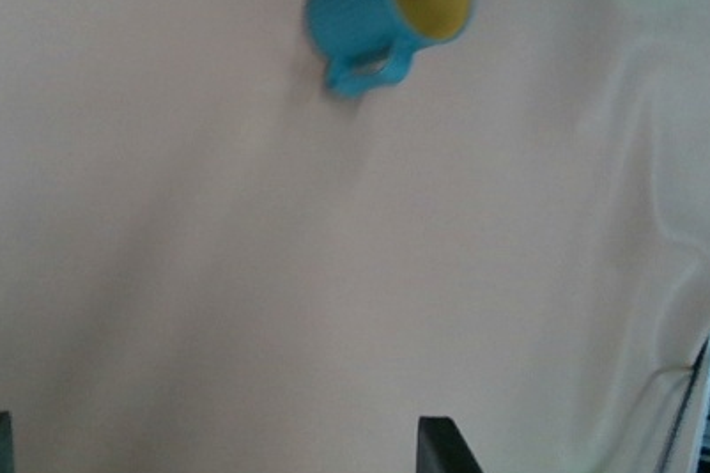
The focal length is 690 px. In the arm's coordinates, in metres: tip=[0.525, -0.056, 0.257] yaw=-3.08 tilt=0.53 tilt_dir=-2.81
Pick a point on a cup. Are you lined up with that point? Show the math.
Cup: pixel (399, 0)
Going straight down, the gripper lands at: (20, 298)
Offset right in the image: about 0.243 m
Offset up in the image: about 0.190 m
Image right, in the arm's axes = (cos(yaw), sin(yaw)) = (cos(-3.08), sin(-3.08)) = (-0.998, -0.062)
Image up, in the arm's axes = (-sin(yaw), cos(yaw)) = (0.062, -0.998)
Move = offset right * image right + offset up * image up = 0.243 * (-0.998, -0.062) + 0.190 * (0.062, -0.998) = (-0.231, -0.205) m
Target = tip + move = (0.525, -0.056) + (-0.231, -0.205) = (0.294, -0.261) m
Length of the move = sqrt((-0.231)^2 + (-0.205)^2) = 0.309 m
Lined up (within 0.02 m)? 0.309 >= 0.02, so no
